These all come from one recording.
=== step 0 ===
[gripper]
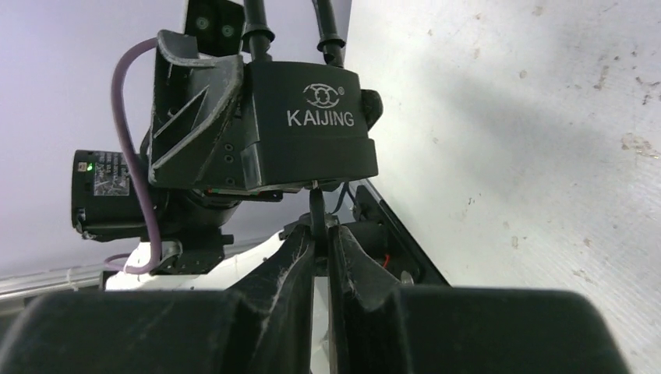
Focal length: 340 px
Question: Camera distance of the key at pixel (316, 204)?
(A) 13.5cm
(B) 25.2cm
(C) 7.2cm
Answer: A

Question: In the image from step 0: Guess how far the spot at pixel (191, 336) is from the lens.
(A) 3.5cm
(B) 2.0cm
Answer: A

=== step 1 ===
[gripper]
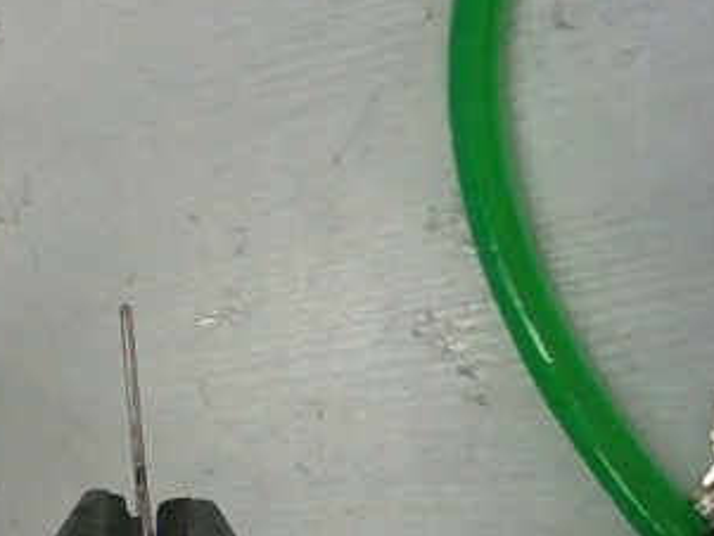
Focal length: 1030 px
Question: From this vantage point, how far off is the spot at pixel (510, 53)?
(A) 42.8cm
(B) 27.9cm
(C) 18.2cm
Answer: B

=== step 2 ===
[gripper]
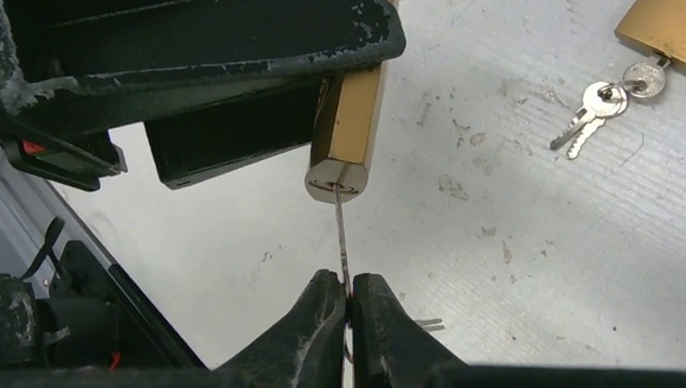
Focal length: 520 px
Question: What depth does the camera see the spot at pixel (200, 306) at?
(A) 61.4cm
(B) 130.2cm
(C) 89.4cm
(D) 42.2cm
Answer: D

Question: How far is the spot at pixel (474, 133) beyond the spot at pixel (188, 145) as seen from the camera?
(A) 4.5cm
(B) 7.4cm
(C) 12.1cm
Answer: C

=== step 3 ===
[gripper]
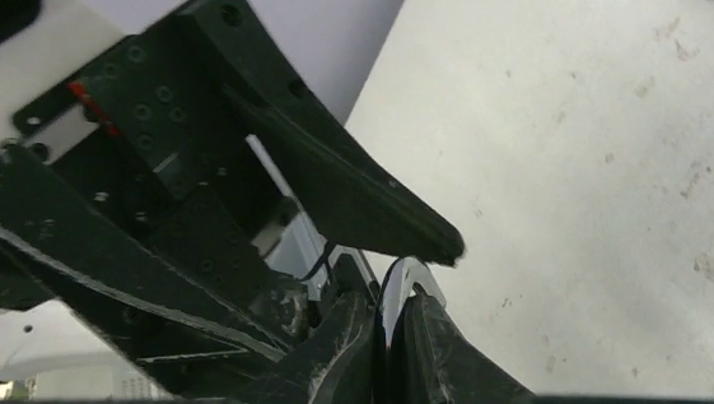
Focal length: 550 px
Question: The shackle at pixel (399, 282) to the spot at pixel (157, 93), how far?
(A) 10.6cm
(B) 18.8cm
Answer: A

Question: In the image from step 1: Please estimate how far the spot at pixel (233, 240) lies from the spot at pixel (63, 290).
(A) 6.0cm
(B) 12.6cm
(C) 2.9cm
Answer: A

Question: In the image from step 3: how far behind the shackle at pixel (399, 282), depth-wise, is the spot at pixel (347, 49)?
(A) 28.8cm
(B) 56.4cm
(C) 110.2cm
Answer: B

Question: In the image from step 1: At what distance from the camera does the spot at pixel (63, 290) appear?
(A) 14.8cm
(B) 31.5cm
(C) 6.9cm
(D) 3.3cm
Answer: B

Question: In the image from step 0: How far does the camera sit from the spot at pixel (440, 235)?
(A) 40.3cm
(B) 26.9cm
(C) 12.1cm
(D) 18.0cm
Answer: A

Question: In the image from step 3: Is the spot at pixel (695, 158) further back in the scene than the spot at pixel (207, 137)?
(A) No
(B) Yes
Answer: B

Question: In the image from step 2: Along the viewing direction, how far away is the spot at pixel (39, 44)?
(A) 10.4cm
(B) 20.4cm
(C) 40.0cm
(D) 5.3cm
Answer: A

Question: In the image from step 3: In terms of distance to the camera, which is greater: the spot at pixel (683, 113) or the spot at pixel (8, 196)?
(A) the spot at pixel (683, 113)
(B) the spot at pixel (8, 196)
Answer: A

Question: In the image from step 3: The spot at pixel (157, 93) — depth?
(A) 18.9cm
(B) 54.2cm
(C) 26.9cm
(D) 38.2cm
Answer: A

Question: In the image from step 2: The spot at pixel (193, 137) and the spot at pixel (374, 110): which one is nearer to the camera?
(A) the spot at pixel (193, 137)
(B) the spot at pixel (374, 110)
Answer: B

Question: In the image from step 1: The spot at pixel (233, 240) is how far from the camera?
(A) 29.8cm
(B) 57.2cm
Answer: A

